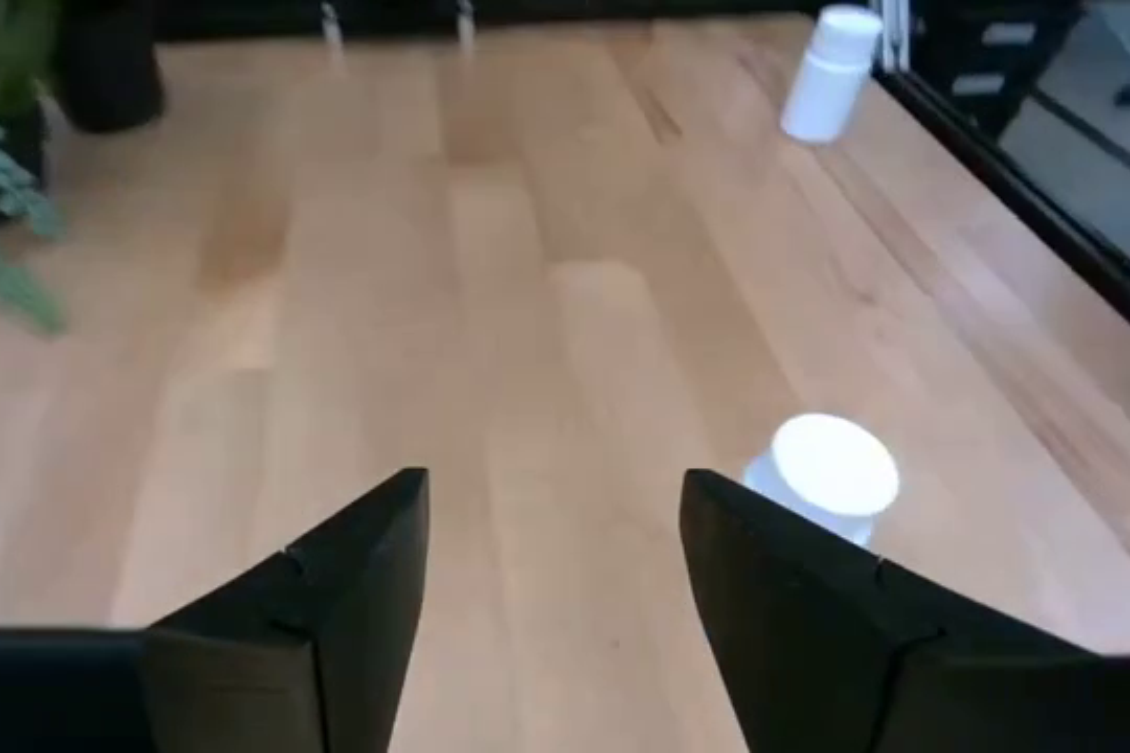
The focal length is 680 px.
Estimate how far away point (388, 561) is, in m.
0.079
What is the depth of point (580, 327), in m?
0.332
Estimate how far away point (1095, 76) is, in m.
2.238
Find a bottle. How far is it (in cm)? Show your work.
Location: (829, 80)
Endpoints: (803, 63), (862, 85)
Apparent size = √((862 − 803)² + (85 − 63)²) = 63 px
Physical size ≈ 3.9 cm
Distance = focal length × physical size ÷ apparent size = 680 × 3.9 ÷ 63 = 42.1 cm
